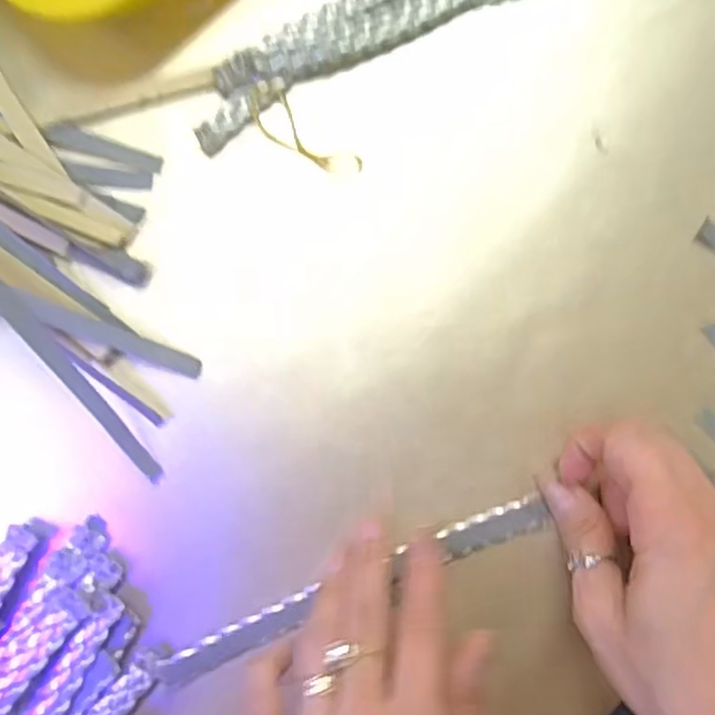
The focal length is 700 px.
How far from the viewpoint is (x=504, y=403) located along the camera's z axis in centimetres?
30.7

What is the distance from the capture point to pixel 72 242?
0.29m

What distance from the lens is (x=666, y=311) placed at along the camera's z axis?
0.31 meters

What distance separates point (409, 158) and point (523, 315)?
0.282 ft

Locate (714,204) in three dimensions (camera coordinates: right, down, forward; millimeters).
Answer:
(160, -69, 314)

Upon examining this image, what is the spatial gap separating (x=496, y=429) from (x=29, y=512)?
201 millimetres

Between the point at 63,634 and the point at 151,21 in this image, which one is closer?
the point at 63,634

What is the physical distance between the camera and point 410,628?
0.853 ft

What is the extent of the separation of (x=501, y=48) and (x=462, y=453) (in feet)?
0.60

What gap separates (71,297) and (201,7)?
14.2 centimetres

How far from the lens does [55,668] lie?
27.2 cm

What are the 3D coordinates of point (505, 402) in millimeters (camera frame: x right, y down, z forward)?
(65, 20, 307)

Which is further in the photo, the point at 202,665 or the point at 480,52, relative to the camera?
the point at 480,52

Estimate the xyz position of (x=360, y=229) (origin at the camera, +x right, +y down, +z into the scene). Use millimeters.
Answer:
(1, -57, 309)

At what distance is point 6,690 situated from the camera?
26.3 cm

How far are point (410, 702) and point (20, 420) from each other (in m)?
0.19

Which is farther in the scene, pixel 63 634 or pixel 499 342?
pixel 499 342

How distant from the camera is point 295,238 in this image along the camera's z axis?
30.7 centimetres

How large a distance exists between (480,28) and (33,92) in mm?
199

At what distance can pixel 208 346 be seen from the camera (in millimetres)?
301

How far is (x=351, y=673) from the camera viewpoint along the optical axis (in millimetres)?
248
